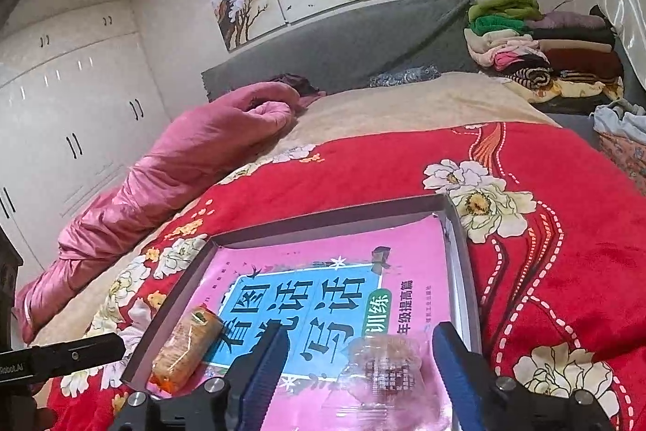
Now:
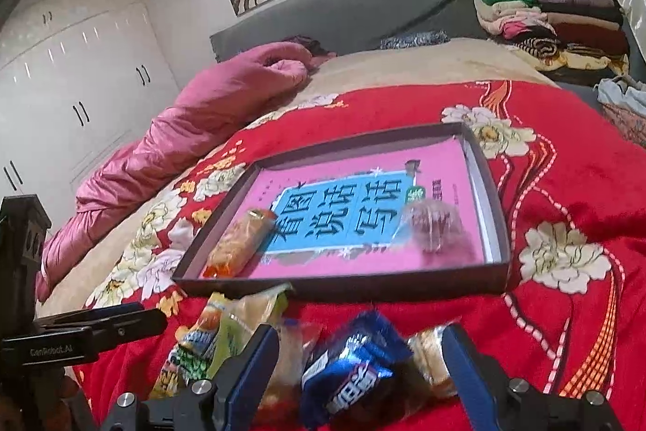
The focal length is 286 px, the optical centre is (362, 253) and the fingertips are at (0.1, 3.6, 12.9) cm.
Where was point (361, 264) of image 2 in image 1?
[303, 407]
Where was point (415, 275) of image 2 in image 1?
out of view
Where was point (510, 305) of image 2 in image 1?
out of view
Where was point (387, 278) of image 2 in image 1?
out of view
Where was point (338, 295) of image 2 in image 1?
out of view
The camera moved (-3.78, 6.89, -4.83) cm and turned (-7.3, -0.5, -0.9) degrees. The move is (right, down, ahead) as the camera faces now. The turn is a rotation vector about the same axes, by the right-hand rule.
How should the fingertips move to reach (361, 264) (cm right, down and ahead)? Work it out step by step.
Match in image 1: (303, 407)
Lens distortion: too large to triangulate
Depth by eye: about 22.9 cm
Right of the camera = (x - centre x) * depth / focal length = (361 - 362) * 22.9 / 286 = -0.1 cm
Down from the camera = (y - centre y) * depth / focal length = (264 - 253) * 22.9 / 286 = 0.9 cm
Offset = (right, down, depth) - fingertips = (-0.1, 0.9, 22.9) - (0.1, 3.6, 12.9) = (-0.2, -2.7, 10.0) cm
Between the fingers? no
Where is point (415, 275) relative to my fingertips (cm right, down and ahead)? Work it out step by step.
Match in image 1: out of view, so can't triangulate
Depth by eye: about 17.3 cm
Right of the camera = (x - centre x) * depth / focal length = (415 - 362) * 17.3 / 286 = 3.2 cm
Down from the camera = (y - centre y) * depth / focal length = (275 - 253) * 17.3 / 286 = 1.3 cm
Offset = (right, down, depth) - fingertips = (3.2, 1.3, 17.3) - (0.1, 3.6, 12.9) = (3.1, -2.3, 4.4) cm
Between the fingers? no
